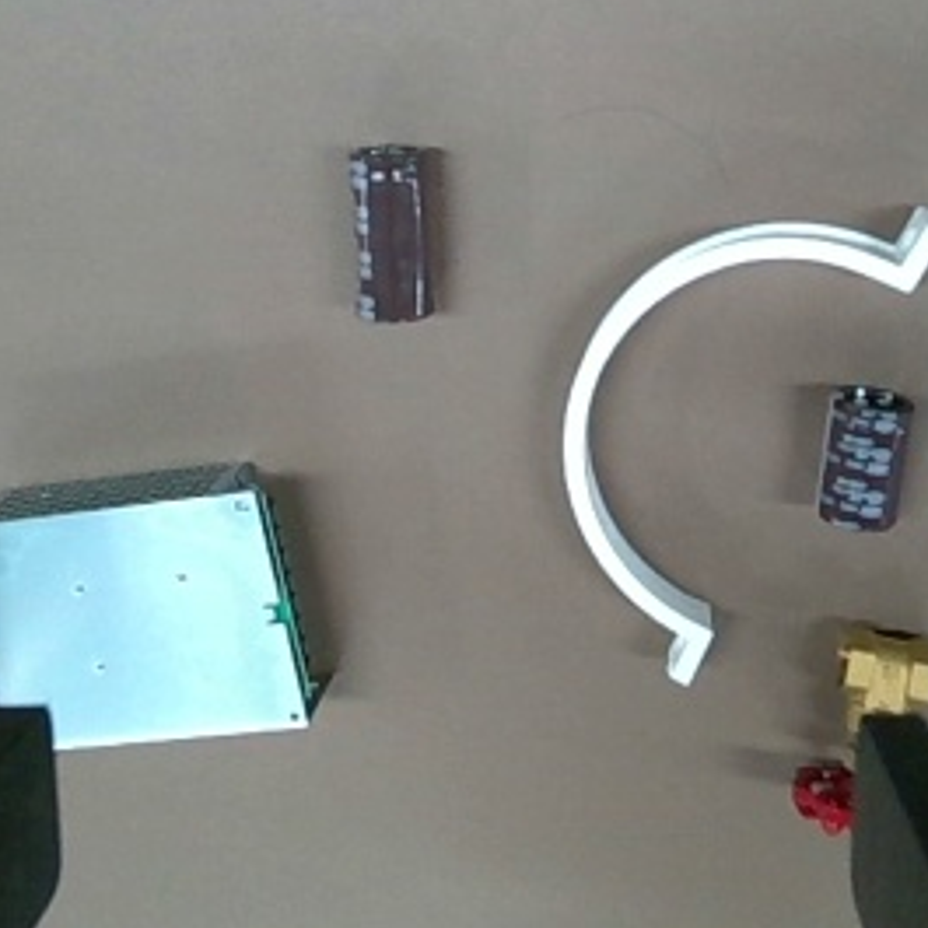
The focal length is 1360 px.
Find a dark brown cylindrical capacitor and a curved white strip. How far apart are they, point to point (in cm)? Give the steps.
Dark brown cylindrical capacitor: at (866, 425), depth ≈ 48.0 cm
Curved white strip: at (898, 260), depth ≈ 47.6 cm
Gap in the image plane ≈ 5.9 cm
Depth gap = 48.0 - 47.6 = 0.4 cm
Straight-line distance = √(gap in the image plane² + depth gap²) = √(5.9² + 0.4²) = 5.9 cm
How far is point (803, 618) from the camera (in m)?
0.529
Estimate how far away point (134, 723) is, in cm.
52.9
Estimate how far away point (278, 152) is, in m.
0.512
